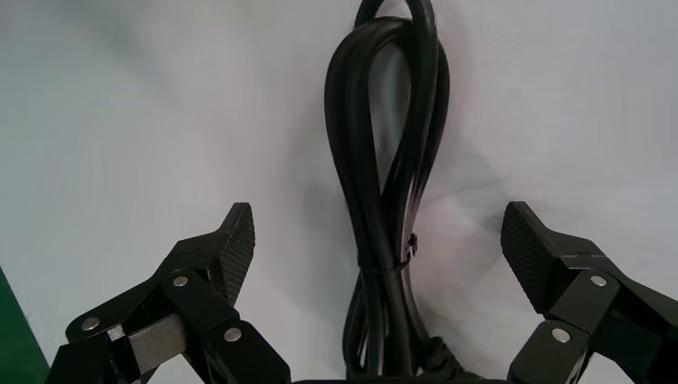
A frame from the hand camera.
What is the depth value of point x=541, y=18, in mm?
132mm
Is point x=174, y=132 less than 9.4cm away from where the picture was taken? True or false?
false
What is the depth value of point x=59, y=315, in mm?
286mm
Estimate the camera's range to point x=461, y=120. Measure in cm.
15.2cm
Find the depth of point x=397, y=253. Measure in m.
0.149m
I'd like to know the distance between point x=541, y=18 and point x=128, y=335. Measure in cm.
15.6cm
